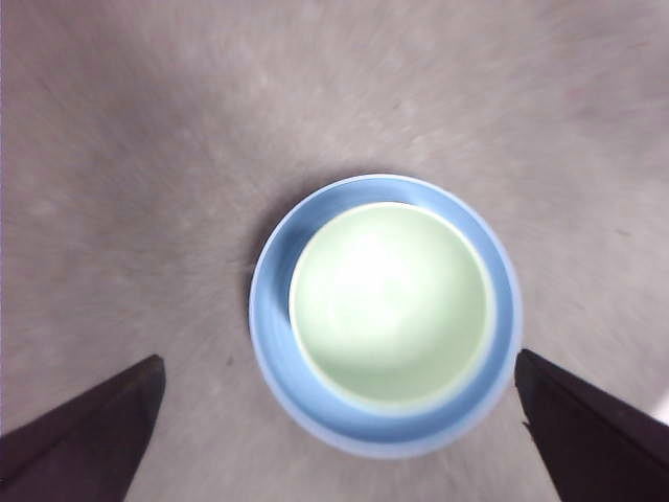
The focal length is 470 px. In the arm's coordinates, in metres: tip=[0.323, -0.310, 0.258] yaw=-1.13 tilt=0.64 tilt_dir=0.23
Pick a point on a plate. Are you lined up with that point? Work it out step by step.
Plate: pixel (274, 315)
Where the gripper would land if it went straight down: (296, 374)
Gap right in the picture ≈ -0.018 m
Gap up in the picture ≈ 0.042 m
Picture right, in the arm's axes = (cos(yaw), sin(yaw)) = (cos(-1.13), sin(-1.13)) = (0.427, -0.904)
Picture up, in the arm's axes = (-sin(yaw), cos(yaw)) = (0.904, 0.427)
Move = gap right × picture right + gap up × picture up = -0.018 × (0.427, -0.904) + 0.042 × (0.904, 0.427) = (0.030, 0.034) m
Target = tip + move = (0.323, -0.310) + (0.030, 0.034) = (0.353, -0.276) m
Distance to move = √(0.030² + 0.034²) = 0.045 m
Lined up (within 0.02 m)? 0.045 ≥ 0.02, so no
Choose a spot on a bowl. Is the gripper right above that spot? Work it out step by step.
Bowl: pixel (389, 303)
Where the gripper would land if it went straight down: (296, 374)
Gap right in the picture ≈ 0.069 m
Gap up in the picture ≈ 0.052 m
Picture right, in the arm's axes = (cos(yaw), sin(yaw)) = (cos(-1.13), sin(-1.13)) = (0.427, -0.904)
Picture up, in the arm's axes = (-sin(yaw), cos(yaw)) = (0.904, 0.427)
Move = gap right × picture right + gap up × picture up = 0.069 × (0.427, -0.904) + 0.052 × (0.904, 0.427) = (0.076, -0.040) m
Target = tip + move = (0.323, -0.310) + (0.076, -0.040) = (0.399, -0.350) m
Distance to move = √(0.076² + (-0.040)²) = 0.086 m
Lined up (within 0.02 m)? 0.086 ≥ 0.02, so no
